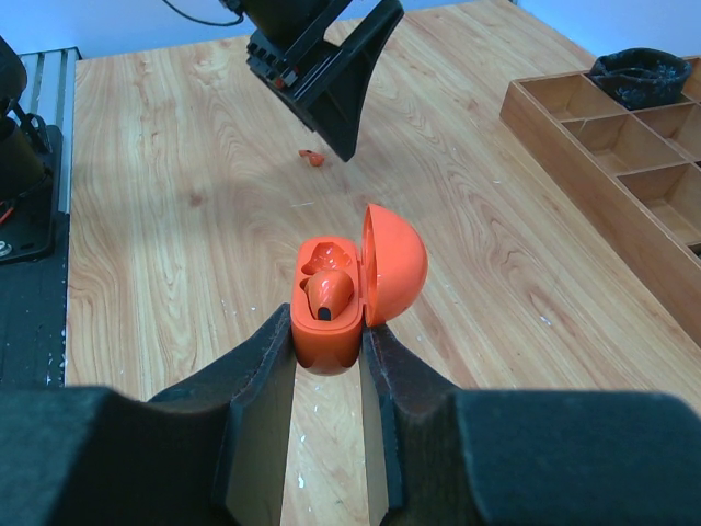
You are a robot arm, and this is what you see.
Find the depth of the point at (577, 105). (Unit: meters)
Around 0.497 m.
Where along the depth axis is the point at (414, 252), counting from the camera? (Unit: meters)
Around 0.117 m.
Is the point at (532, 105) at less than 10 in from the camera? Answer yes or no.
No.
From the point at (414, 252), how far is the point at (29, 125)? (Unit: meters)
Around 0.498 m.
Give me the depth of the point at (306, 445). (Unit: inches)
Around 10.8 in.
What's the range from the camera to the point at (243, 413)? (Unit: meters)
Around 0.070 m.
